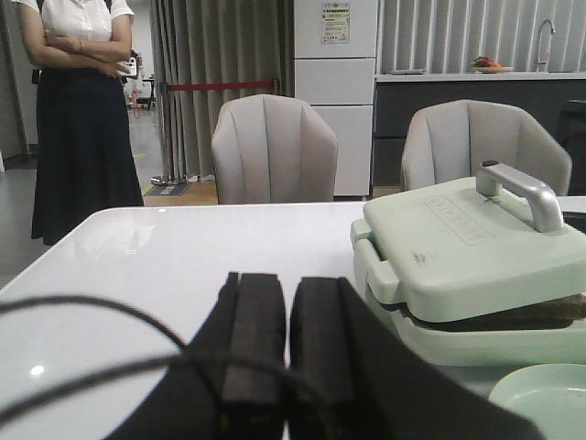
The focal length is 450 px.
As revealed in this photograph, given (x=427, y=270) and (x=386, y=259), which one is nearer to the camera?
(x=427, y=270)

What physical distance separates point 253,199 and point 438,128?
0.735 m

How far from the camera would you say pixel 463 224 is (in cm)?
45.7

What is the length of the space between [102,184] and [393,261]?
1911mm

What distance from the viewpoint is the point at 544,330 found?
1.236 ft

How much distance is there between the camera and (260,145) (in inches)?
68.64

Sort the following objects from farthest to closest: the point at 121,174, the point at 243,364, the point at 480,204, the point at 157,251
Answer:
the point at 121,174
the point at 157,251
the point at 480,204
the point at 243,364

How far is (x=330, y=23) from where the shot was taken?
308.8 cm

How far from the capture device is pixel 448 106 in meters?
1.406

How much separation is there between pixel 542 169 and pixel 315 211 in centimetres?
80.3

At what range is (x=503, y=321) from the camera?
0.387 meters

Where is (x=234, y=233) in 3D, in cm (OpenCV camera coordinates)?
(-10.0, 5.7, 76.3)

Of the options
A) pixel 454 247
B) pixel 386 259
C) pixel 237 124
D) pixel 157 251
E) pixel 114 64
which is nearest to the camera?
pixel 454 247

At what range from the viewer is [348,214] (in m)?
0.855

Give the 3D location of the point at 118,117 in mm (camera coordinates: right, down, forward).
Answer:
(-803, -375, 2069)

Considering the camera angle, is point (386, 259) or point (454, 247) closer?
point (454, 247)

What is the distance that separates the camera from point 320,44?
3.136 meters

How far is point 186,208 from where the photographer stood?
896mm

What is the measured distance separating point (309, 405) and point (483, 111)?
4.849 ft

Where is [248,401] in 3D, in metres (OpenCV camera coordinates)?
(-0.007, 0.032, 0.072)

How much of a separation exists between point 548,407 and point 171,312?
38.5 cm

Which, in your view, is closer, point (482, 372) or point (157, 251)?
point (482, 372)

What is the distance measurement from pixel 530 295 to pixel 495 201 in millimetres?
149
